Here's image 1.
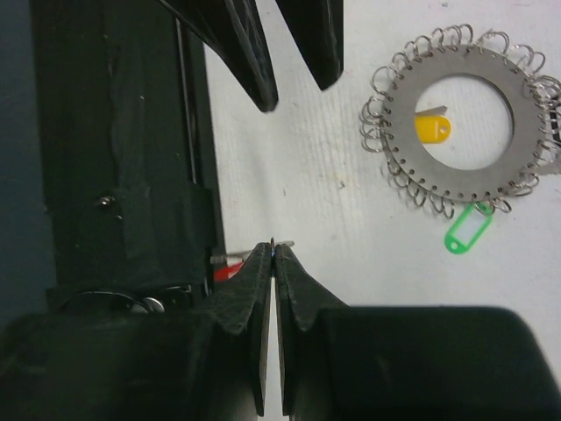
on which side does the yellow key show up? Right
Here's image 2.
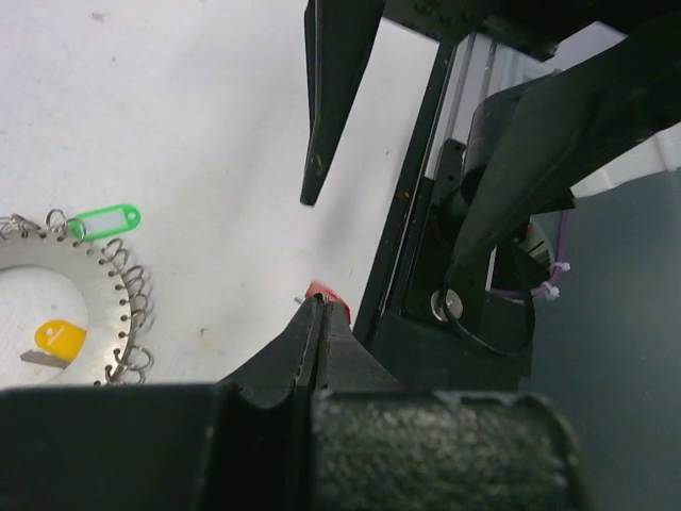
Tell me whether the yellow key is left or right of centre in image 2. Left
